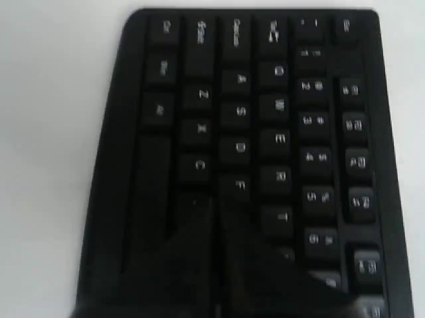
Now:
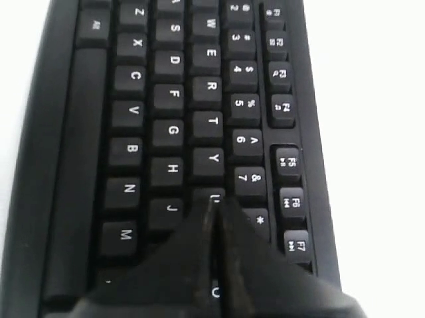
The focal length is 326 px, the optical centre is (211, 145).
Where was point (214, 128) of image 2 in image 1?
[282, 230]
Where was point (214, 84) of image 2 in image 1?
[282, 177]
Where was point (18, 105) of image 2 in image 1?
[84, 190]
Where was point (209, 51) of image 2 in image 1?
[277, 138]
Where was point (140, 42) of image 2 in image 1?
[204, 129]
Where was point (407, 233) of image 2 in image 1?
out of view
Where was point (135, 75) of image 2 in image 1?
[199, 168]
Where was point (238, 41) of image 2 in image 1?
[309, 126]
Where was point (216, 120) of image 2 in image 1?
[284, 221]
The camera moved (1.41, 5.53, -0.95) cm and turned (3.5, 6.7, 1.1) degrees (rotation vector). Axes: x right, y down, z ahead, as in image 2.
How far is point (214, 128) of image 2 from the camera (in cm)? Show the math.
Match in image 1: (282, 230)
Lens distortion: small
With the camera's turn undone = (282, 230) rotated by (-3.5, -6.7, -1.1) degrees = (246, 249)
Parallax in y = 249 − 128 = 121 px
Pixels from centre = 249 − 145 = 104 px
Depth = (focal length × move down − pixels from centre × move ahead) ÷ parallax = (326 × 5.53 − 104 × (-0.95)) ÷ 121 = (1802.78 − (-98.8)) ÷ 121 = 1901.58 ÷ 121 = 15.7 cm
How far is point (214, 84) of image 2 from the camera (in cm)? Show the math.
Match in image 1: (282, 177)
Lens distortion: small
With the camera's turn undone = (282, 177) rotated by (-3.5, -6.7, -1.1) degrees = (244, 195)
Parallax in y = 195 − 84 = 111 px
Pixels from centre = 195 − 145 = 50 px
Depth = (focal length × move down − pixels from centre × move ahead) ÷ parallax = (326 × 5.53 − 50 × (-0.95)) ÷ 111 = (1802.78 − (-47.5)) ÷ 111 = 1850.28 ÷ 111 = 16.7 cm
